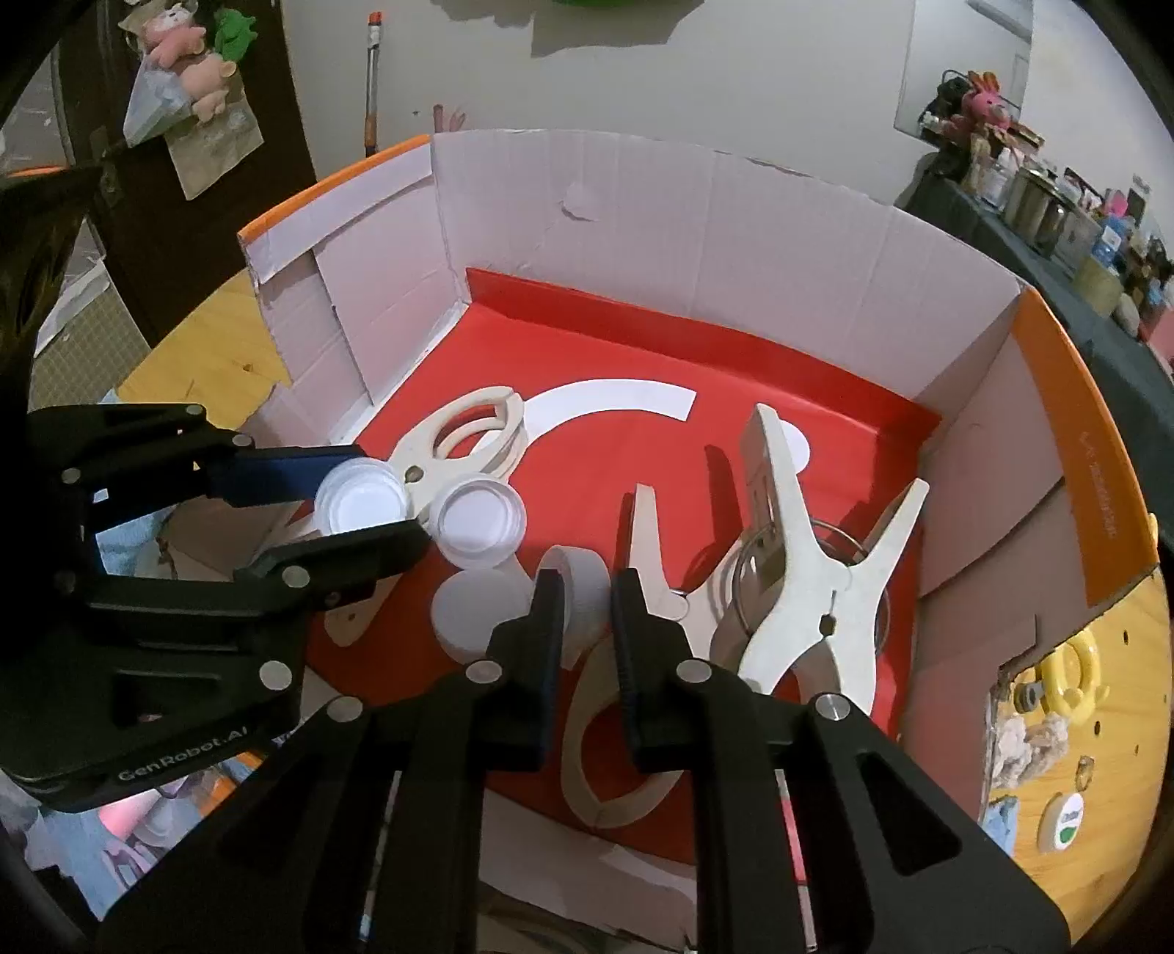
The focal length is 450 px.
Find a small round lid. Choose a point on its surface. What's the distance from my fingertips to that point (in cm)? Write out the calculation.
Where the fingertips would meet: pixel (587, 593), depth ≈ 12.9 cm
Small round lid: pixel (478, 514), depth ≈ 15.0 cm
Forward = object depth − fingertip depth = 15.0 − 12.9 = 2.1 cm
Right of the fingertips ≈ -3.6 cm
Down from the fingertips ≈ -2.1 cm
Straight-line distance = √(forward² + right² + down²) = √(2.1² + (-3.6)² + (-2.1)²) = 4.7 cm
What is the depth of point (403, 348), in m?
0.22
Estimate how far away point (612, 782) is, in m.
0.11
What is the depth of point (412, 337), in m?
0.22
